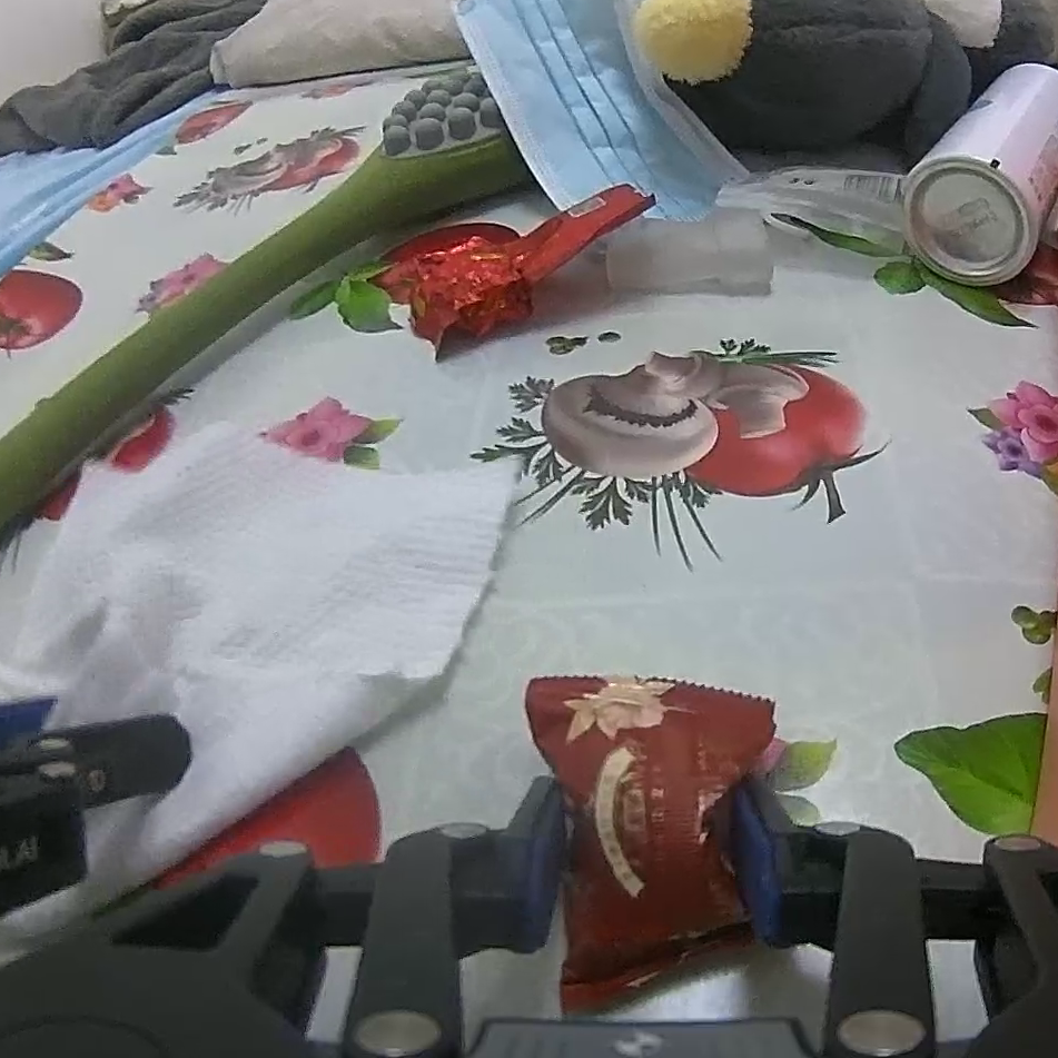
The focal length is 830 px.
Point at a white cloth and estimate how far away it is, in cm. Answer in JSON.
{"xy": [254, 590], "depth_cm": 22.7}
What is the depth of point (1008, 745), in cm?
18.1
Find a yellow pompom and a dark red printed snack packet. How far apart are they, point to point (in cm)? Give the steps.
Yellow pompom: pixel (693, 28), depth ≈ 28.2 cm
Dark red printed snack packet: pixel (643, 755), depth ≈ 14.9 cm
Offset across the image ≈ 26.7 cm
Depth offset = 28.2 − 14.9 = 13.3 cm
Total distance = √(offset across the image² + depth offset²) = √(26.7² + 13.3²) = 29.8 cm
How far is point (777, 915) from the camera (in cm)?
10.3
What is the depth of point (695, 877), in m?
0.140
